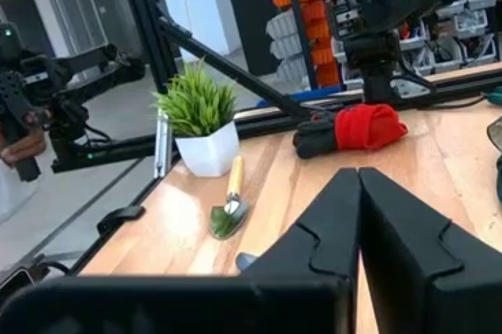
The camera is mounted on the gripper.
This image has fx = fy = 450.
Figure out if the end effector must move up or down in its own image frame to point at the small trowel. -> Down.
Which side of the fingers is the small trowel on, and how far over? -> 11.0 cm to the left.
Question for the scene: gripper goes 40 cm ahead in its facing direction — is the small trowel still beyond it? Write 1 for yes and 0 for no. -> 0
